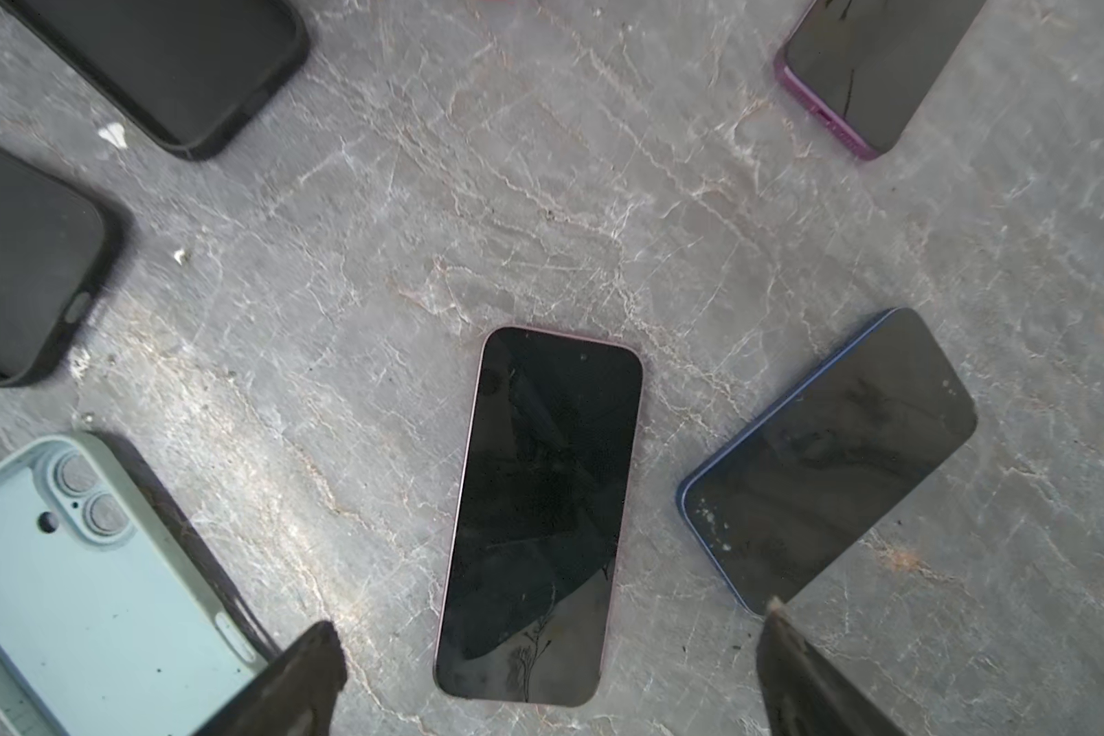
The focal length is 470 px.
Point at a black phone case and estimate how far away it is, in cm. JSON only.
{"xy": [192, 150], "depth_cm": 17.9}
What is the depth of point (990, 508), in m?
0.240
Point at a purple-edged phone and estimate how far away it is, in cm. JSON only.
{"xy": [865, 55], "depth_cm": 22.3}
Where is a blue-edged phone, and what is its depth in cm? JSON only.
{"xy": [786, 496], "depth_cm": 21.4}
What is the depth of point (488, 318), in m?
0.204
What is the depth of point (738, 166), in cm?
22.1
